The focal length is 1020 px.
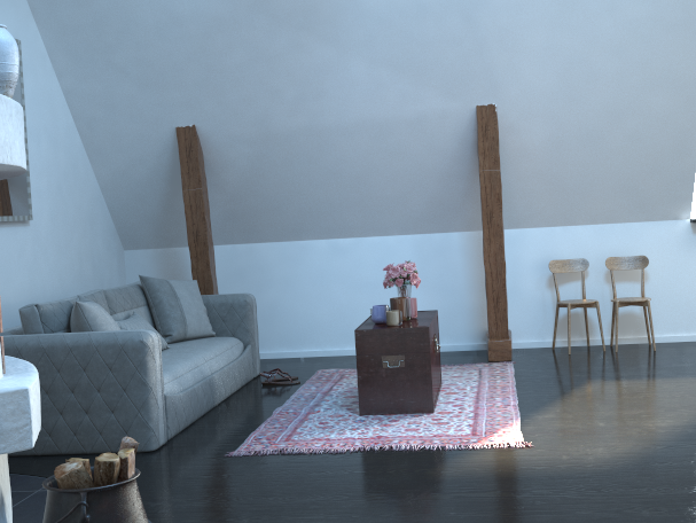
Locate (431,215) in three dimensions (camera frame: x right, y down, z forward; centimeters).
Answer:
(66, -37, 799)

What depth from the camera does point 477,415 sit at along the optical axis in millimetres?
5587

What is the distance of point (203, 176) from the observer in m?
7.69

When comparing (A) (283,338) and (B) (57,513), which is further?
(A) (283,338)

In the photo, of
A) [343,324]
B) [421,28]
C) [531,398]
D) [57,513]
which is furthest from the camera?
[343,324]

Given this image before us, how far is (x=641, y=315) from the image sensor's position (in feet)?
26.0

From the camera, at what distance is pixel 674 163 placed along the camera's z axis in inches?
294

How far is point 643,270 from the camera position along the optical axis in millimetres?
7768

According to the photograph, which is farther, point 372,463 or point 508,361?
point 508,361

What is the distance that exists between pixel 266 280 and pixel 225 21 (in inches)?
90.3

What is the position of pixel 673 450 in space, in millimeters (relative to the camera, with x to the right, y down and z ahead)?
(1472, 852, 4586)

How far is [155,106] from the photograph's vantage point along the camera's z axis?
24.4 ft

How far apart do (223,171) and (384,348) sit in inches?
104

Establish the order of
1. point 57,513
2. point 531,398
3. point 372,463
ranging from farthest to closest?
1. point 531,398
2. point 372,463
3. point 57,513

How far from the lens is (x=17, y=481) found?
189 inches

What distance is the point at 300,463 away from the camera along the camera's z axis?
188 inches

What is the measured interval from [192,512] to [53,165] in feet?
12.5

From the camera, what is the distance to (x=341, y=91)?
23.7 ft

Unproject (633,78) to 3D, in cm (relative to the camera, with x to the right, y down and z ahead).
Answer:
(198, -127, 699)

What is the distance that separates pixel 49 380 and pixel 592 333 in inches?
174

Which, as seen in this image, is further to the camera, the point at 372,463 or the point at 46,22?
the point at 46,22

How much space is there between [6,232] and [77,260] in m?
1.09

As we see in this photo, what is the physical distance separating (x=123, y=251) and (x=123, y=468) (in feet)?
17.0
